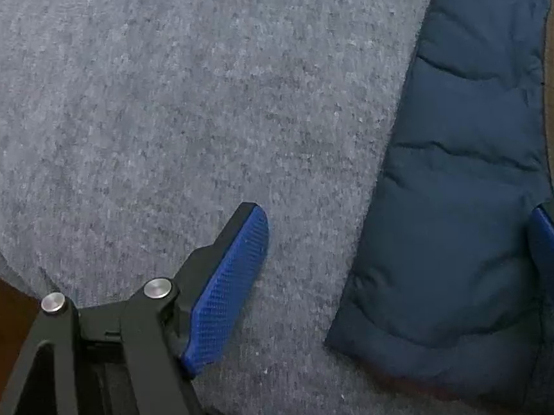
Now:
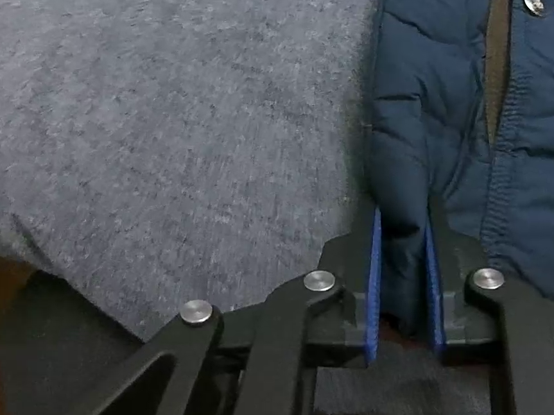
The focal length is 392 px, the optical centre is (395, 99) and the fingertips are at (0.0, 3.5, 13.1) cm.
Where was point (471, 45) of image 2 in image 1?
[527, 74]
